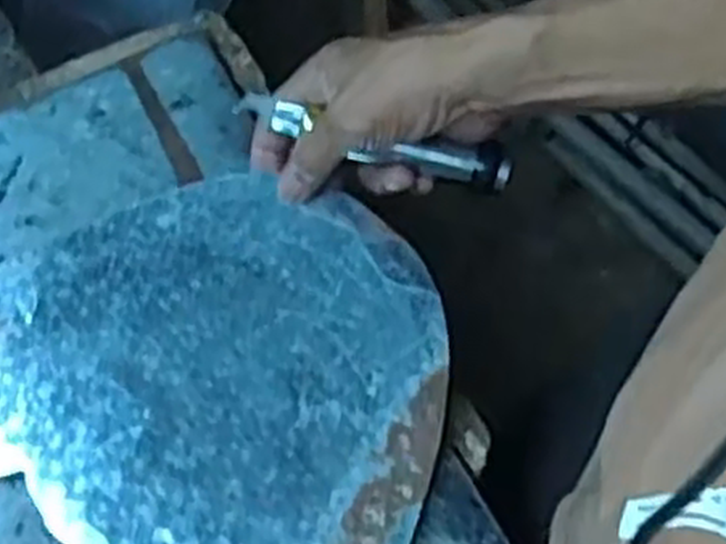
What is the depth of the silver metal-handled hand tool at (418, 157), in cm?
53.3
